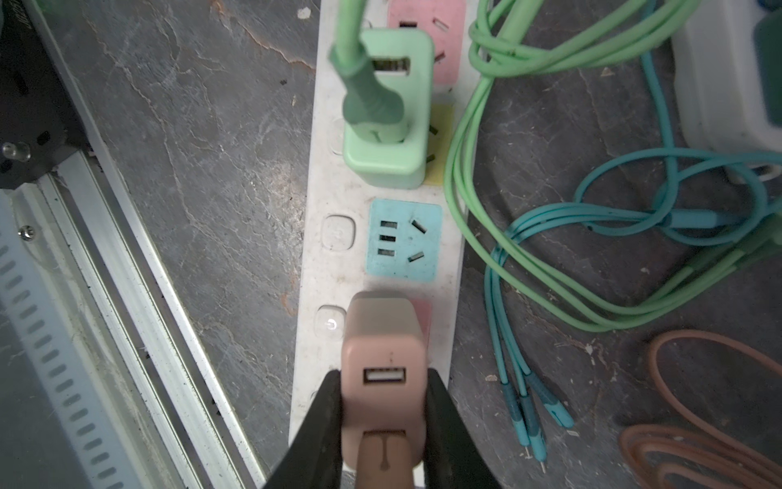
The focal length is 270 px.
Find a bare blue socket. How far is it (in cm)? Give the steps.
Location: (404, 241)
Edges: (399, 278), (407, 201)
Span in pixels = √((407 - 399)² + (278 - 201)²) = 77 px
Actual span ≈ 3.5 cm
Distance from the camera = focal length × actual span / span in pixels = 270 × 3.5 / 77 = 12.3 cm
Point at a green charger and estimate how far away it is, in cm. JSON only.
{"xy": [389, 126], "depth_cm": 6.8}
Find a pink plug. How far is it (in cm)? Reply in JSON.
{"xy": [383, 338], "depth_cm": 8.0}
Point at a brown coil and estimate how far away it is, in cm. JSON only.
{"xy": [697, 423], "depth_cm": 13.7}
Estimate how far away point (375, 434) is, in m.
0.08
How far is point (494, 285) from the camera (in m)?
0.15
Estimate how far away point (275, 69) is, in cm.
16.2
